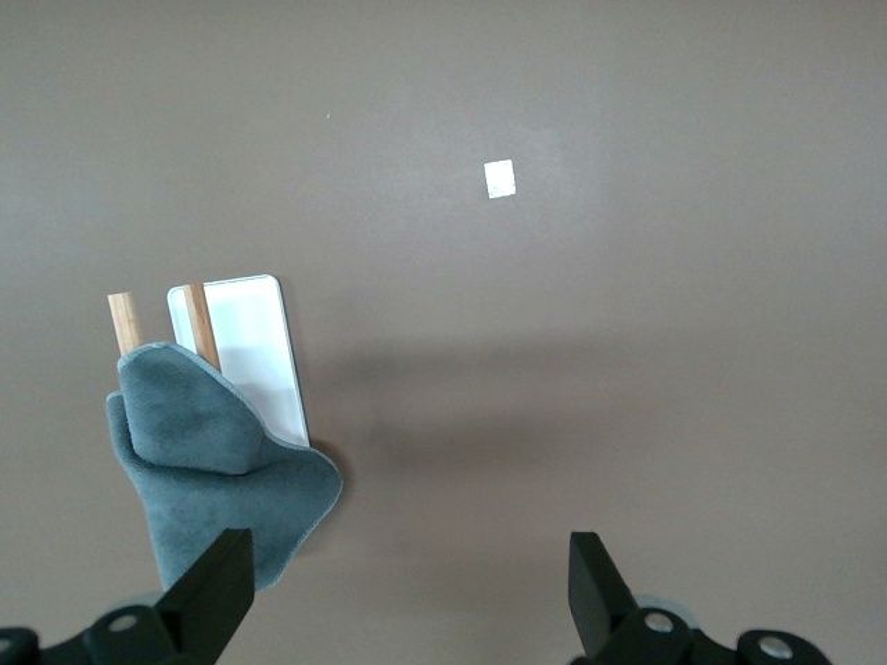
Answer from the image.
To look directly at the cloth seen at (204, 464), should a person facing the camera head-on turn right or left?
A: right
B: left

A

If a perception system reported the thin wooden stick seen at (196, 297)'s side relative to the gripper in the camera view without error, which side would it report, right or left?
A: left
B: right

A

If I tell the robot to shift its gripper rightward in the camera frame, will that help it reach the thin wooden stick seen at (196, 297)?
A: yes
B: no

B

